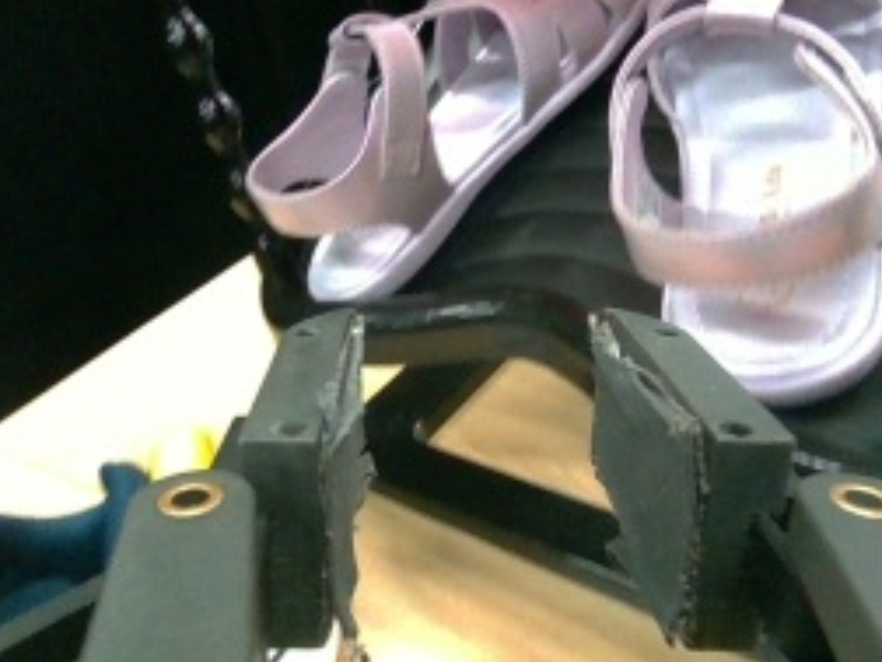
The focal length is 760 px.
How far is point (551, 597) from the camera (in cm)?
27.9
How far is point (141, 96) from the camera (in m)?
1.207
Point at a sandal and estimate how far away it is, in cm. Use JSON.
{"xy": [369, 180], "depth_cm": 24.2}
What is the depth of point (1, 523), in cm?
25.6
